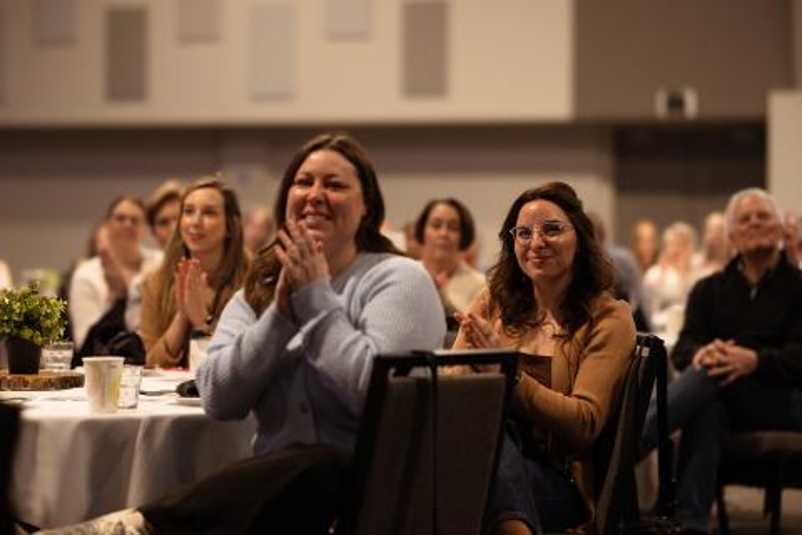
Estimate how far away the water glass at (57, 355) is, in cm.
712.2
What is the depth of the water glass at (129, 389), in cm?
620.9
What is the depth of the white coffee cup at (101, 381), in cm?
605.7
